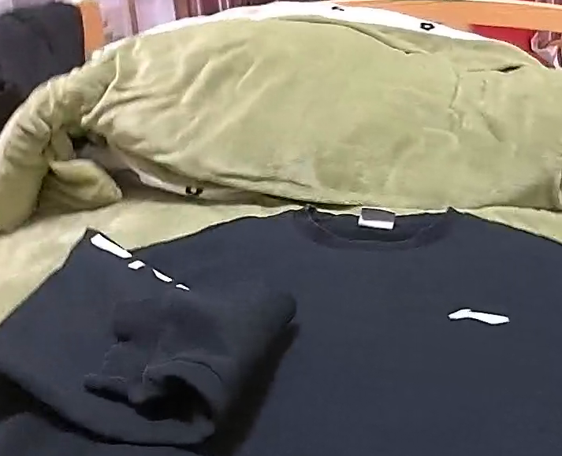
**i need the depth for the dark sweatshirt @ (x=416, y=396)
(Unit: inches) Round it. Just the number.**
11

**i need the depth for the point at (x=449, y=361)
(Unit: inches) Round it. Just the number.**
12

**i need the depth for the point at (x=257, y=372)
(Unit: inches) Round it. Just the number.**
12

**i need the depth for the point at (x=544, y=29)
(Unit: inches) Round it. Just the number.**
31

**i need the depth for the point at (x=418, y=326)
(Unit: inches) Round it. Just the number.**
13

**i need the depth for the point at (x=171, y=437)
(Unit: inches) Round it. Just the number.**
11

